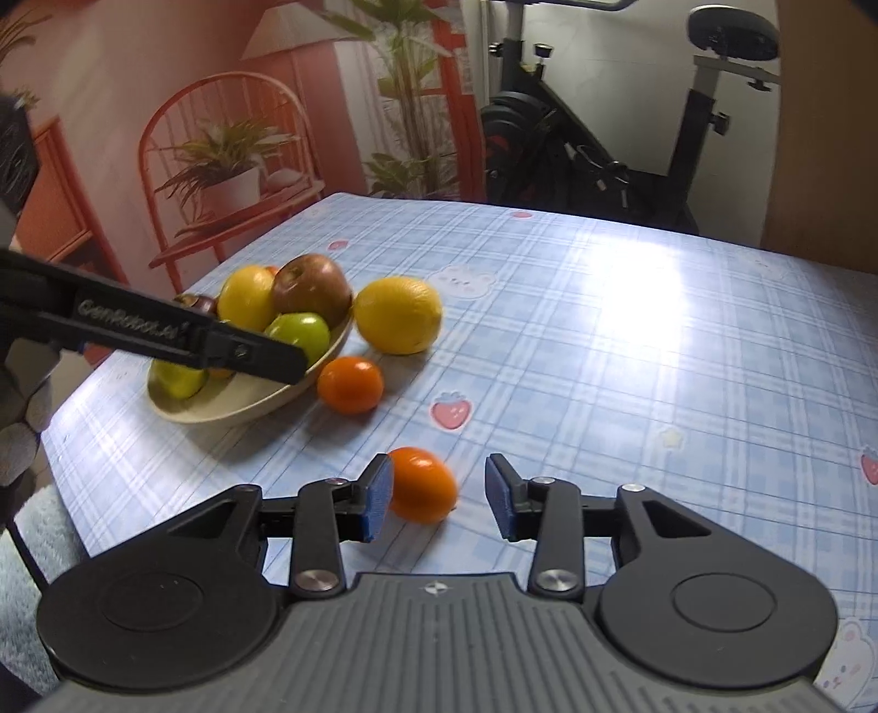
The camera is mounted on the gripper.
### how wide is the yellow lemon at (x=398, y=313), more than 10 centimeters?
No

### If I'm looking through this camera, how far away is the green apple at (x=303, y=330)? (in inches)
Its depth is about 11.0 inches.

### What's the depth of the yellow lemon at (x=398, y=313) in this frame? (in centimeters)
The yellow lemon at (x=398, y=313) sits about 27.7 centimeters away.

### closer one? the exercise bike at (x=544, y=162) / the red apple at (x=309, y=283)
Looks like the red apple.

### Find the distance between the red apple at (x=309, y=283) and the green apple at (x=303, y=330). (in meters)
About 0.044 meters.

